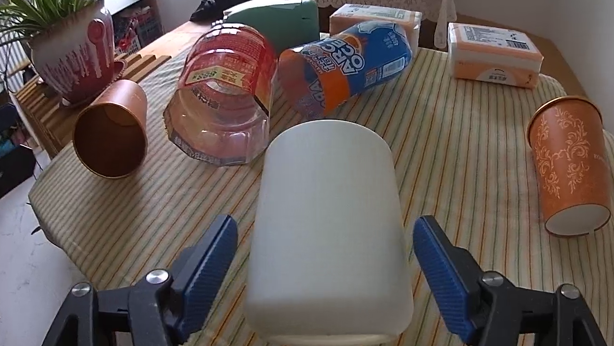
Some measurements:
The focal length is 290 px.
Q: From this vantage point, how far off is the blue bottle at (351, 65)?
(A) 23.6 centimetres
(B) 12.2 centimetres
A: A
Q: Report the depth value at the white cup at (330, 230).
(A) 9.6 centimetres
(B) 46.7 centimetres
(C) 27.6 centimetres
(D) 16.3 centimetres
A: A
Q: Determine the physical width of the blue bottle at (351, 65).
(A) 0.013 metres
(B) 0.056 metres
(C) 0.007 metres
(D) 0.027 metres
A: B
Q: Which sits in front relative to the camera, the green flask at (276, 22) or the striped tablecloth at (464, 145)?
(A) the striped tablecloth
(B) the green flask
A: A
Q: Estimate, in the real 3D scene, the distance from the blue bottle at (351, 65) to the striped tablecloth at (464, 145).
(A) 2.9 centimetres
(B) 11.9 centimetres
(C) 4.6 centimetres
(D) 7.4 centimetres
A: B
